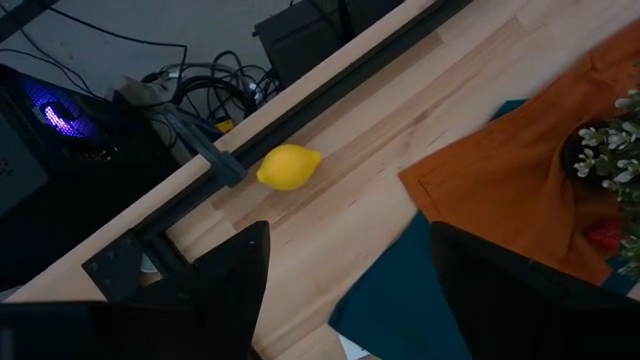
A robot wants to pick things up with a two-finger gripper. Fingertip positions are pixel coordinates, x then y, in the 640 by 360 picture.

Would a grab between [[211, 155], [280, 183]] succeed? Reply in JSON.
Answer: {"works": false, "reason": "finger_hits_object"}

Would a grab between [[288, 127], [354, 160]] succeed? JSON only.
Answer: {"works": false, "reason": "slips"}

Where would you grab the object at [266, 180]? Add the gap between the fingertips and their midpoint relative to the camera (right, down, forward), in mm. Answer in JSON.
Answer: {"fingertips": [[277, 199], [302, 136]], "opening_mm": 67, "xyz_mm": [-32, -15, 324]}

